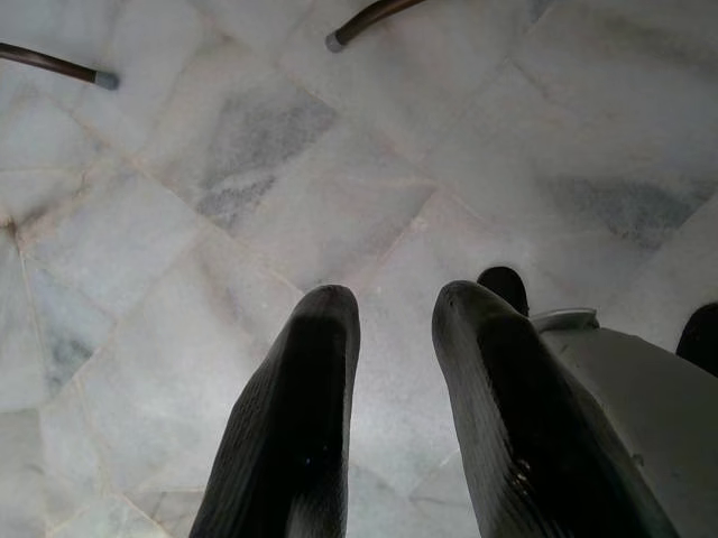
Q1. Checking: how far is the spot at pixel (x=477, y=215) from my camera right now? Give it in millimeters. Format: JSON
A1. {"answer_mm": 641}

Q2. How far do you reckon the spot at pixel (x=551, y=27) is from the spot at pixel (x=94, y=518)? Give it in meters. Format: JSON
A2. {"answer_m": 1.056}

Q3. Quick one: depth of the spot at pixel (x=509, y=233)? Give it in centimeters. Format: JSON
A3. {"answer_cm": 63.3}

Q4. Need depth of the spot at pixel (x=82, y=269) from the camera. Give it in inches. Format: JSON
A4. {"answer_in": 30.0}

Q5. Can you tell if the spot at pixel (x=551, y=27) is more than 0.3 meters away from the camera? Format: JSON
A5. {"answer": true}

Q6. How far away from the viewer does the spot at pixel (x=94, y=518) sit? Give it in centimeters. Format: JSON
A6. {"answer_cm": 77.3}

